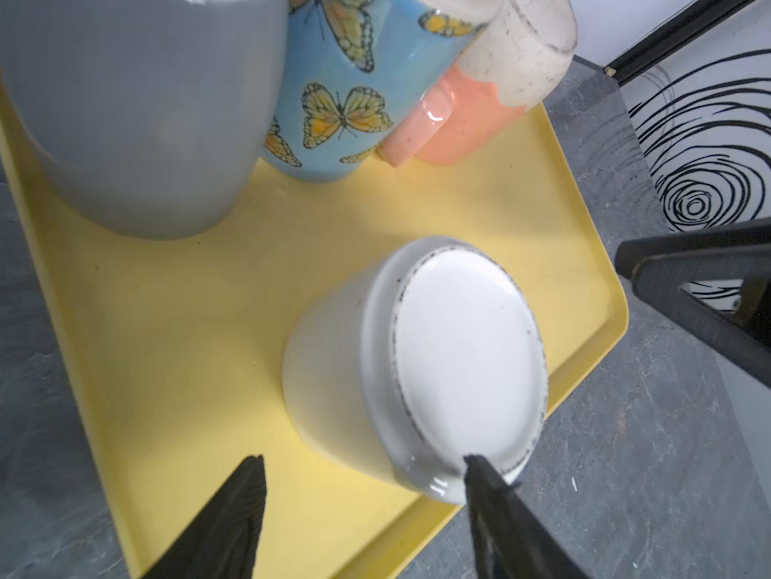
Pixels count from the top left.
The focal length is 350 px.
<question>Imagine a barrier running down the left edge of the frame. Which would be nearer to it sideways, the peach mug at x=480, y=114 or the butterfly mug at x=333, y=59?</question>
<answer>the butterfly mug</answer>
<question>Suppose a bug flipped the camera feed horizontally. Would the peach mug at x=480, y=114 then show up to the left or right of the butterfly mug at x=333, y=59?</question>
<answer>left</answer>
